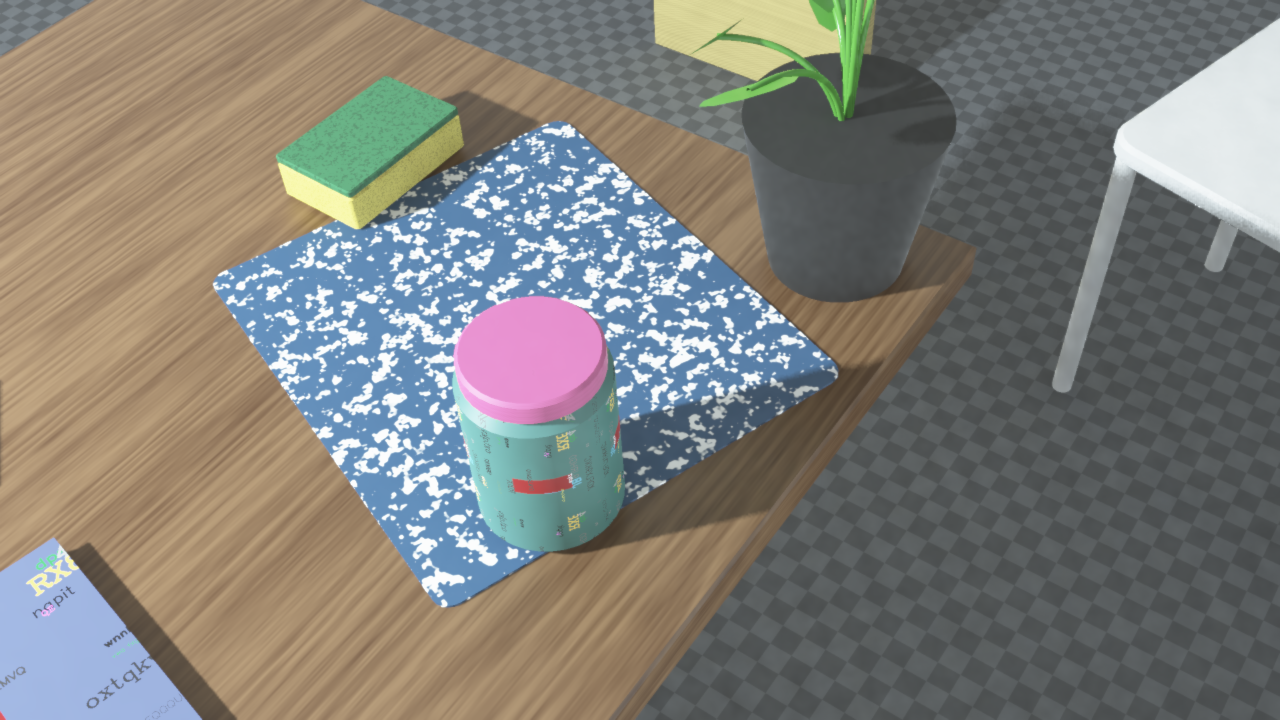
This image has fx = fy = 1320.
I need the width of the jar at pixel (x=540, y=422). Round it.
3 in.
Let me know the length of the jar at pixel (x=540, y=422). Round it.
5 in.
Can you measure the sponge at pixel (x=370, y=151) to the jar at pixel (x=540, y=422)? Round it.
14 in.
